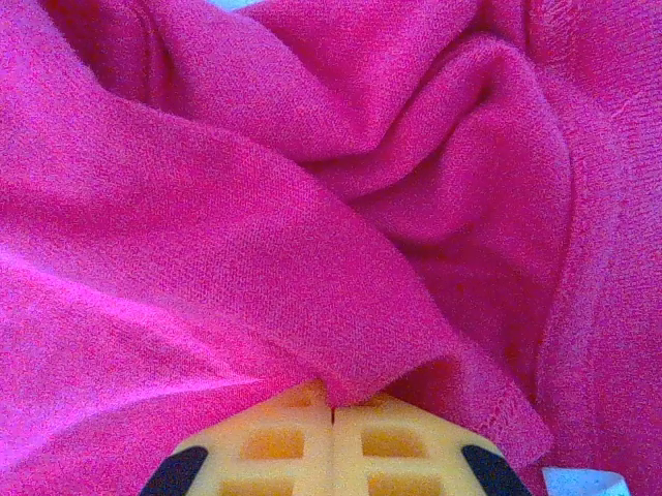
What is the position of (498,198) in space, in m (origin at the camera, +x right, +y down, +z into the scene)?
(0.035, -0.010, 0.084)

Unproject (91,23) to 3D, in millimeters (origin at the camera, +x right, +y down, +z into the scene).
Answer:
(-45, -43, 77)

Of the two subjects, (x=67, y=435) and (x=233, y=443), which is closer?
(x=233, y=443)

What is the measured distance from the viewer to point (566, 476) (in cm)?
9.1

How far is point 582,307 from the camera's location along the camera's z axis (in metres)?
0.085

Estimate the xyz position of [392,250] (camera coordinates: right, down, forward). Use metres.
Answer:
(0.013, 0.000, 0.080)

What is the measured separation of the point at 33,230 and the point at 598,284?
0.360ft

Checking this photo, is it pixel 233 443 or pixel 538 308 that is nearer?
pixel 233 443

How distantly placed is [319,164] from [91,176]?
42 millimetres

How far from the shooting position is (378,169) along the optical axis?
0.082 meters

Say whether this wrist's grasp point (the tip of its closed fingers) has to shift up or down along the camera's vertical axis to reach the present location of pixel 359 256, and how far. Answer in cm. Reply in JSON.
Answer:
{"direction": "up", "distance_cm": 3.4}

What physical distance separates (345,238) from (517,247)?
0.038 meters

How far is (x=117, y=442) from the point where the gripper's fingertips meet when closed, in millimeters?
54

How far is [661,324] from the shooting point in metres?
0.084

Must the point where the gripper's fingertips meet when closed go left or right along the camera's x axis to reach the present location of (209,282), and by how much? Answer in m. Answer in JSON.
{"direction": "left", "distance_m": 0.022}

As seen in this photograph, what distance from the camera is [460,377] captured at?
0.263 feet

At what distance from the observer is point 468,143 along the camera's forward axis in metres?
0.080

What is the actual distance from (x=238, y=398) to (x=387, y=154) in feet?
0.204

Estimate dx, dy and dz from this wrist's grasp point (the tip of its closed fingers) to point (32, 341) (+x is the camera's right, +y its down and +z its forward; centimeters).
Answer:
(-7.3, -1.2, 0.6)

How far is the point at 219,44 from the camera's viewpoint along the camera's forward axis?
0.076 meters

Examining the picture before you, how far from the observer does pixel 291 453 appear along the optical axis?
2.80 inches

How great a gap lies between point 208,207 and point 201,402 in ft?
0.154

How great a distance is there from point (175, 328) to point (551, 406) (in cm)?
8.6

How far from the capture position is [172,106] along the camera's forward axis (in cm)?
8.2

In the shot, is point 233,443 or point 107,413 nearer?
point 233,443
